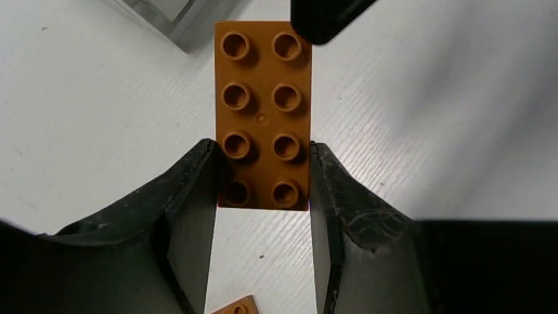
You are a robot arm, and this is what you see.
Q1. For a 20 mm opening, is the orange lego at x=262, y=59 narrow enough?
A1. No

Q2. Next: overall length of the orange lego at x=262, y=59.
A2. 61 mm

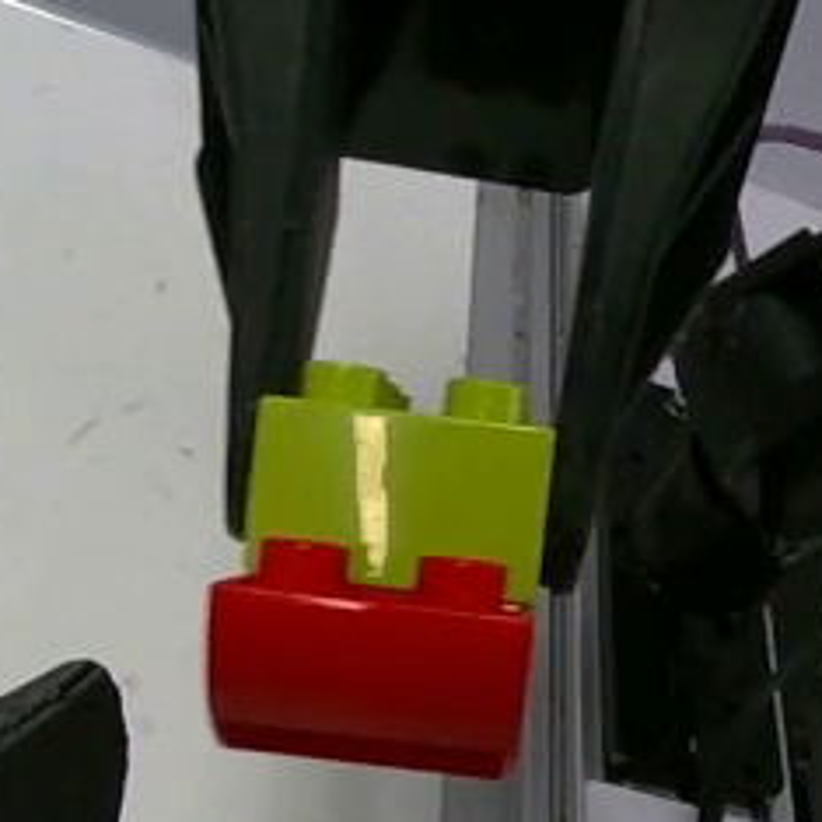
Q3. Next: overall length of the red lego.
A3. 31 mm

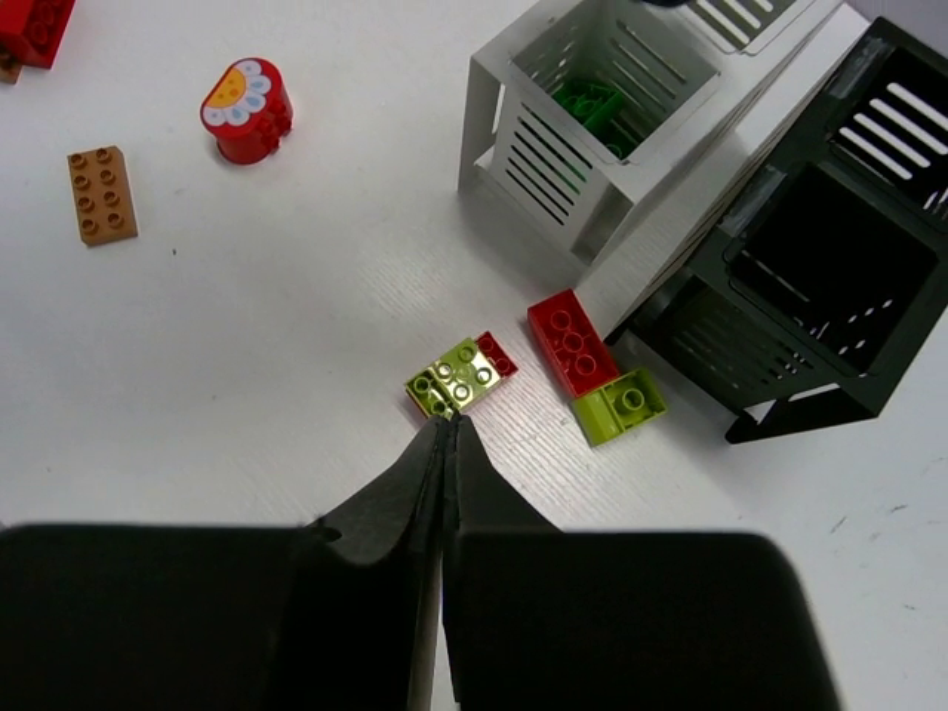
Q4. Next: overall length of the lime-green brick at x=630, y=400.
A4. 52 mm

